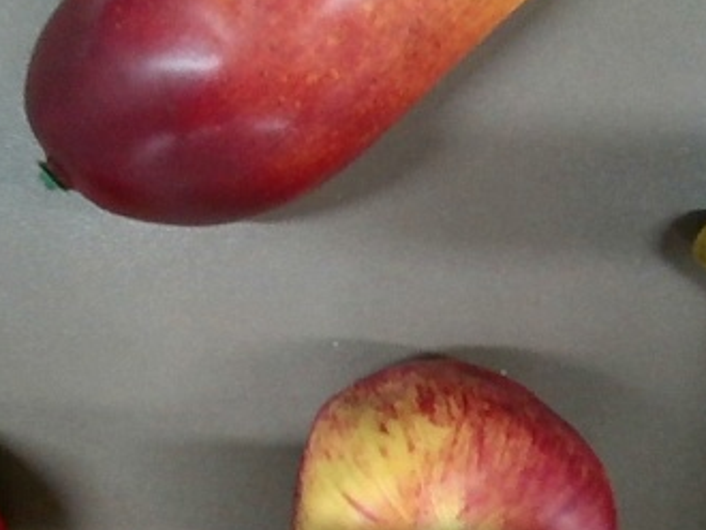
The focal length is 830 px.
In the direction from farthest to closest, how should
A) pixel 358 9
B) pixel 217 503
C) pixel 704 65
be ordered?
pixel 217 503 → pixel 704 65 → pixel 358 9

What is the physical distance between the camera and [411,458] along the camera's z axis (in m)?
0.151

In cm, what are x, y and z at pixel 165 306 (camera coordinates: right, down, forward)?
(-4.8, 1.1, 21.6)

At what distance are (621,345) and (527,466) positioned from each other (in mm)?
69

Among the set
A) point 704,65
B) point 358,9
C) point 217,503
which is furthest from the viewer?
point 217,503

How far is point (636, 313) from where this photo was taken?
0.677 feet

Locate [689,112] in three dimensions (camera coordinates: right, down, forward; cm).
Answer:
(8.2, -3.7, 20.0)

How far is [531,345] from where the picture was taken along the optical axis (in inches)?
8.23

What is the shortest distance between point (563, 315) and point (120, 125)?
0.379 ft

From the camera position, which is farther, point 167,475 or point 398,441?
point 167,475

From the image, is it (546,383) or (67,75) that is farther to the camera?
(546,383)

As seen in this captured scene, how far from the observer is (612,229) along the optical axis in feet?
0.672

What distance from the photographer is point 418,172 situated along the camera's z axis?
8.15 inches

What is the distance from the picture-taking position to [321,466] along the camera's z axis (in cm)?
16.1

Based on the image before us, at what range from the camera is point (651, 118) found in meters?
0.201

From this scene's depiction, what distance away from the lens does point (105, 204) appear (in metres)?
0.177

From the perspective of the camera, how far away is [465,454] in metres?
0.152

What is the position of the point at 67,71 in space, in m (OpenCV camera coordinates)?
(-0.055, -0.037, 0.160)

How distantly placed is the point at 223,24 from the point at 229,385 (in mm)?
100

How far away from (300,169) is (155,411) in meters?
0.088

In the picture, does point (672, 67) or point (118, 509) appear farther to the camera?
point (118, 509)

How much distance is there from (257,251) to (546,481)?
9.6cm

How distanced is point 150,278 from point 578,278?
0.109 m
